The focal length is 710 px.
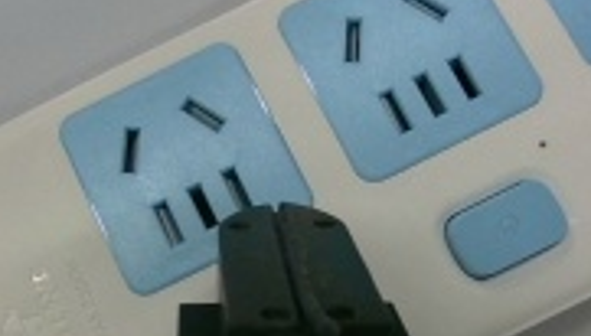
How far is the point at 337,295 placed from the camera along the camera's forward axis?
0.261ft

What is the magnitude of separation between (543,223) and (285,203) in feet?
0.135

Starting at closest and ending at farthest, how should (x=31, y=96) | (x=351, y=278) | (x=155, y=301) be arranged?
(x=351, y=278), (x=155, y=301), (x=31, y=96)

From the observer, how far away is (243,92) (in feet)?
0.401

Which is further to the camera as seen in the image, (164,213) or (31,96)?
(31,96)

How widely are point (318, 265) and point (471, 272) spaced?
4.0 cm

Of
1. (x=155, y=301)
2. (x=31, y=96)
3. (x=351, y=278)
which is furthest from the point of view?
(x=31, y=96)

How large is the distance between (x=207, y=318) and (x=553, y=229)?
60 millimetres

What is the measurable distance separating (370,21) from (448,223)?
37 millimetres

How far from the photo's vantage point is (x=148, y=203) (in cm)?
11.8

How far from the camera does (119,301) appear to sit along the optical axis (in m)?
0.114

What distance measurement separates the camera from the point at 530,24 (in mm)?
125

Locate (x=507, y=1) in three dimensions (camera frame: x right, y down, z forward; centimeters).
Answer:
(3.5, -2.8, 12.6)

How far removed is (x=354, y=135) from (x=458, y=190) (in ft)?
0.063

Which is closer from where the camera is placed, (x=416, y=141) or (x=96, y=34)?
(x=416, y=141)

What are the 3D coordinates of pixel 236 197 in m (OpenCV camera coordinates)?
(-0.010, 0.005, 0.120)

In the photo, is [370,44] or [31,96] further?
[31,96]

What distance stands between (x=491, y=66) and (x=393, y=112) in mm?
18

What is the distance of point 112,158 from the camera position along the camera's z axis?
11.9 cm

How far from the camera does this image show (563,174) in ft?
0.393

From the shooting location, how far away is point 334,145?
0.395ft

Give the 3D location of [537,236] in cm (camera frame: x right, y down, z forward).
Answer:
(3.8, 1.1, 11.6)

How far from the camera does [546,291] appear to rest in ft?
0.381
